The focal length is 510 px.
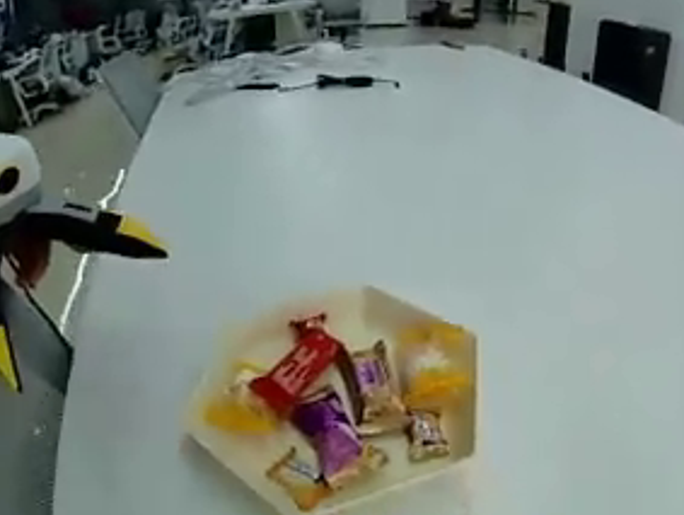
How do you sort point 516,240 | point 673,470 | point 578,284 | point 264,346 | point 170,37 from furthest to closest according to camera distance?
1. point 170,37
2. point 516,240
3. point 578,284
4. point 264,346
5. point 673,470

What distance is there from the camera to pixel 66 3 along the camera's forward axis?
5.371 m

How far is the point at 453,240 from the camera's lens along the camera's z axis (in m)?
0.561

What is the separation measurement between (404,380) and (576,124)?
81.4 centimetres

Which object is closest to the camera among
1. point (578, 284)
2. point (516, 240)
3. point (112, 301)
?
point (578, 284)

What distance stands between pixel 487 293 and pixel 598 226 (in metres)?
0.219

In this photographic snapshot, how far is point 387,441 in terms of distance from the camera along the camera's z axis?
0.329m

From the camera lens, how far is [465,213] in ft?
2.019

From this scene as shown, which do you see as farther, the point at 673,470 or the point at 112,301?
the point at 112,301

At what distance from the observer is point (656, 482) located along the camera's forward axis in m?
0.274

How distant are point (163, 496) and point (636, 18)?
3.189 meters

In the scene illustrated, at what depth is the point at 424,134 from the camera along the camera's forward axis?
0.880 m

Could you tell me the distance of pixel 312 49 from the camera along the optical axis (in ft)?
5.314

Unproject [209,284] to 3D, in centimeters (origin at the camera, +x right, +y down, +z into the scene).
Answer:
(-14.0, 2.5, 52.3)

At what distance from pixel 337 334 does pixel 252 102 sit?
0.882 meters

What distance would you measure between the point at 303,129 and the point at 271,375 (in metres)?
0.680

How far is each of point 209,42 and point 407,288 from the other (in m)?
5.824

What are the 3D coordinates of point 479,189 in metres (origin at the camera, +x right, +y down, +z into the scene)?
(0.185, -0.095, 0.675)

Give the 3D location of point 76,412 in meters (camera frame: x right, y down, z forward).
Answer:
(-0.235, 0.121, 0.382)

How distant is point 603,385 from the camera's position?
35.7 cm

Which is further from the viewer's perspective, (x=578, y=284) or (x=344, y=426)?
(x=578, y=284)

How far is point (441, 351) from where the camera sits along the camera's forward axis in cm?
36.5

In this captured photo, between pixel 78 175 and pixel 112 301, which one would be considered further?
pixel 78 175
